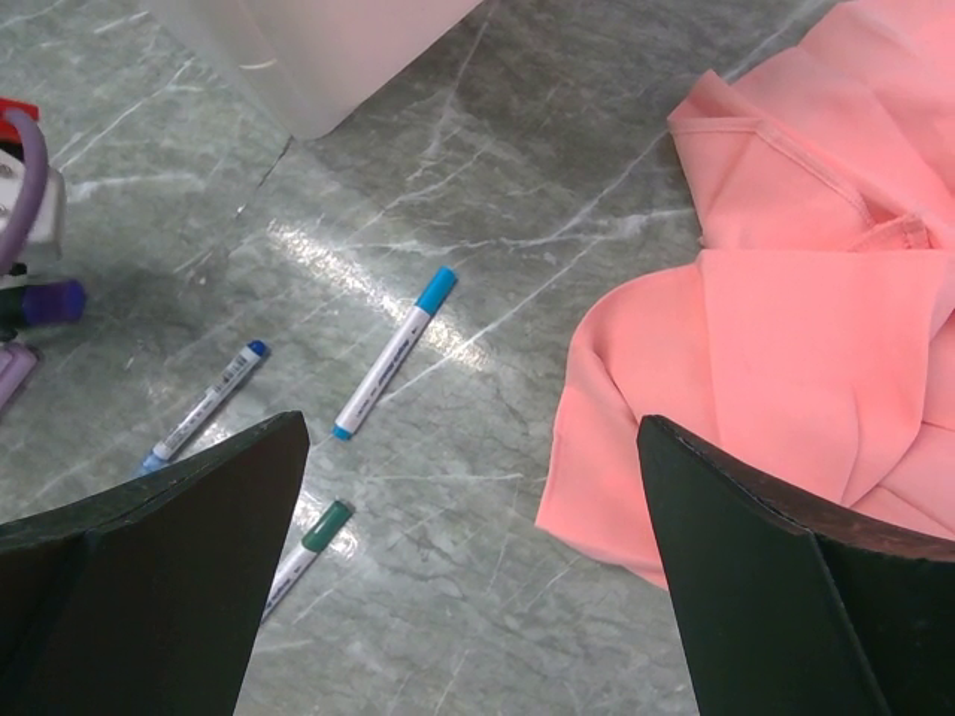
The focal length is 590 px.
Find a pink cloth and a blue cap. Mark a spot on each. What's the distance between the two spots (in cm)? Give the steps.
Pink cloth: at (797, 346), depth ≈ 30.0 cm
Blue cap: at (433, 297), depth ≈ 36.3 cm
Gap in the image plane ≈ 19.5 cm
Depth gap = 36.3 - 30.0 = 6.3 cm
Straight-line distance = √(gap in the image plane² + depth gap²) = √(19.5² + 6.3²) = 20.5 cm
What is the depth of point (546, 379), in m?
0.353
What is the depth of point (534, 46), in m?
0.398
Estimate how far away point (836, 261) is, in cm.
30.9
